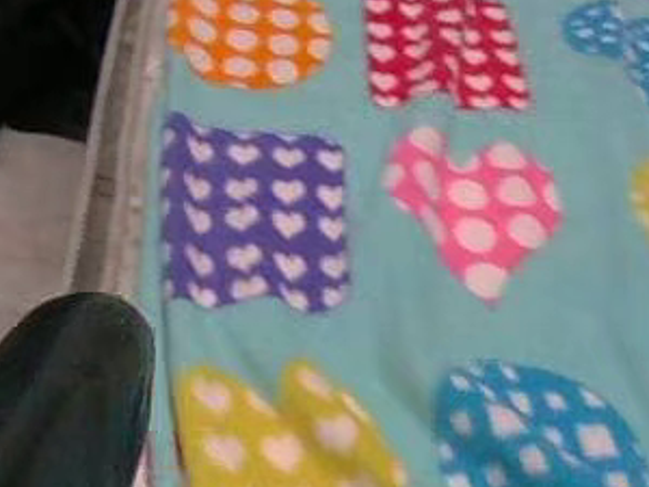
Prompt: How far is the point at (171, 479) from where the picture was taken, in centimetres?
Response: About 40.6 centimetres.

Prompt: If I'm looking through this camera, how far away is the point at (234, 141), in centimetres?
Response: Looks like 56.3 centimetres.

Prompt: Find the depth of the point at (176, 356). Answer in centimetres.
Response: Depth: 44.5 centimetres.

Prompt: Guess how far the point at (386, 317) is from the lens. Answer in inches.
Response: Roughly 19.1 inches from the viewpoint.

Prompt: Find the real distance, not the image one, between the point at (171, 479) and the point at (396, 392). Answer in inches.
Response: Roughly 4.8 inches in a straight line.

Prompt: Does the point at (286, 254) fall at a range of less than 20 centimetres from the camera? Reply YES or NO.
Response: NO

